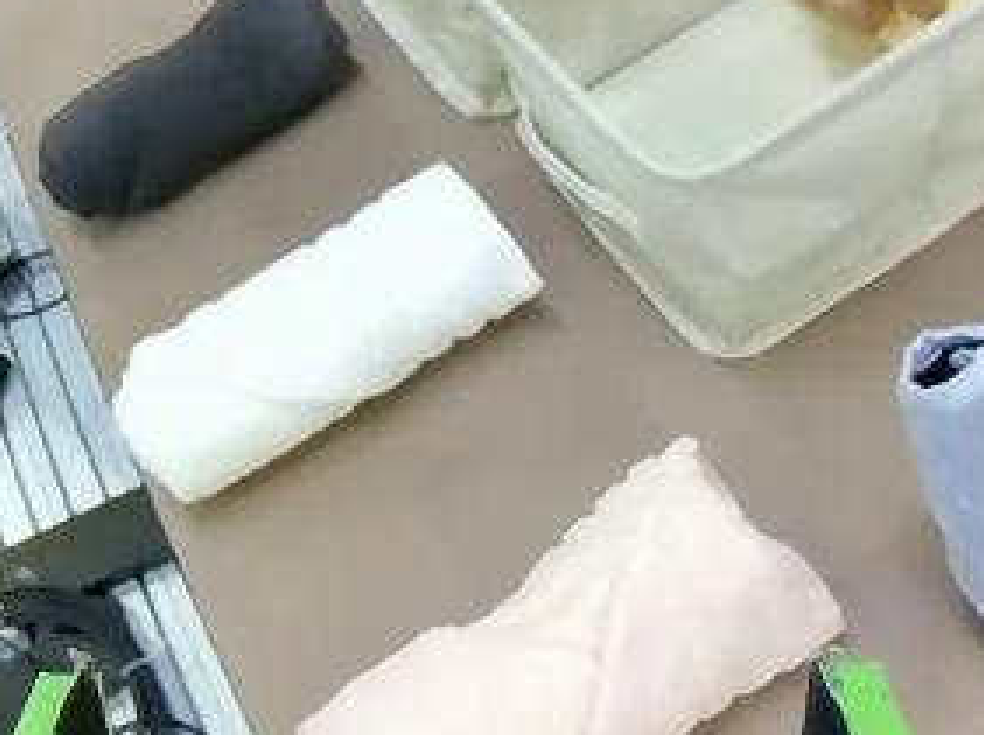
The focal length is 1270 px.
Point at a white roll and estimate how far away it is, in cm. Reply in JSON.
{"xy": [323, 327], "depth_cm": 61.6}
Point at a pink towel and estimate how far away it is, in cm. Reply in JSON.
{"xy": [660, 614], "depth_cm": 47.4}
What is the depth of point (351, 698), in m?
0.486
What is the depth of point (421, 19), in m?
0.764
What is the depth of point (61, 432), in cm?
91.8
